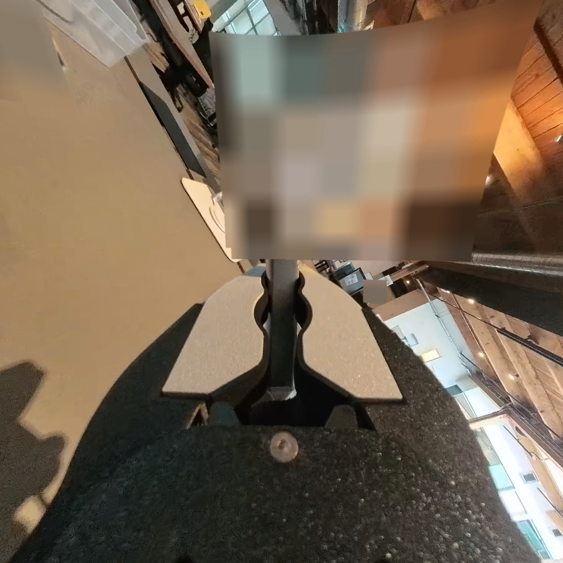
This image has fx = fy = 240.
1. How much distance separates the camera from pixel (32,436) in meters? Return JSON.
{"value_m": 0.155}
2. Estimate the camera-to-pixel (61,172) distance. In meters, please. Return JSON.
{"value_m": 0.271}
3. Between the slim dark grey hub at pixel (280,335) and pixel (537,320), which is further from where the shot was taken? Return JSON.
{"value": "pixel (537,320)"}
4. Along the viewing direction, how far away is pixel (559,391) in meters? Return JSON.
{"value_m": 4.363}
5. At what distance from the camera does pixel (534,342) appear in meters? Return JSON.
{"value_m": 4.174}
